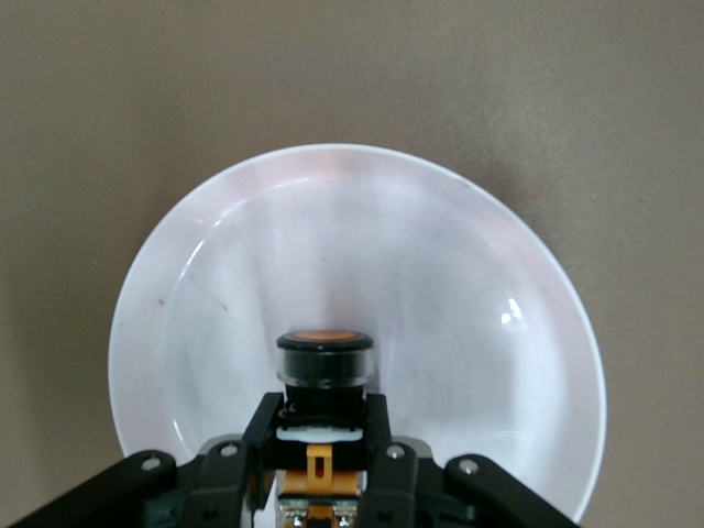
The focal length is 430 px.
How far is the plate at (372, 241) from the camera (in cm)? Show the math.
True size ≈ 17.3 cm
Opposite edges: (124, 283), (597, 351)
Size in the image = √((597 − 124)² + (351 − 283)²) = 478 px
Distance = focal length × true size ÷ size in the image = 430 × 17.3 ÷ 478 = 15.6 cm
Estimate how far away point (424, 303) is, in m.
0.153
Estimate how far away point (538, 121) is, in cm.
14.6
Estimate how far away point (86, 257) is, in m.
0.188
